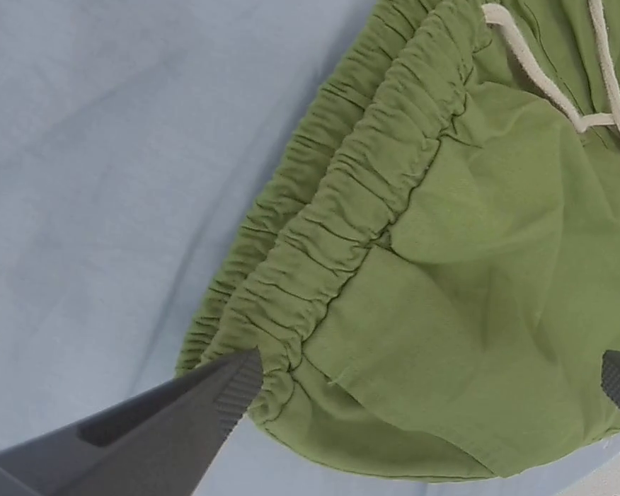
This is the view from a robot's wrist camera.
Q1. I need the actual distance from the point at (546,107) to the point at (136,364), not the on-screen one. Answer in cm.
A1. ~17.5 centimetres

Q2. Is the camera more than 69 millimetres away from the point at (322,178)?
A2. Yes

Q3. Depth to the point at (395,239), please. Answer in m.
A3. ~0.117 metres

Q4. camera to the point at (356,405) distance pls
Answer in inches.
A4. ~5.1 inches

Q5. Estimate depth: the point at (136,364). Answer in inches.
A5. ~4.4 inches

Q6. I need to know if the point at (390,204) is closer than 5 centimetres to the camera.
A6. No

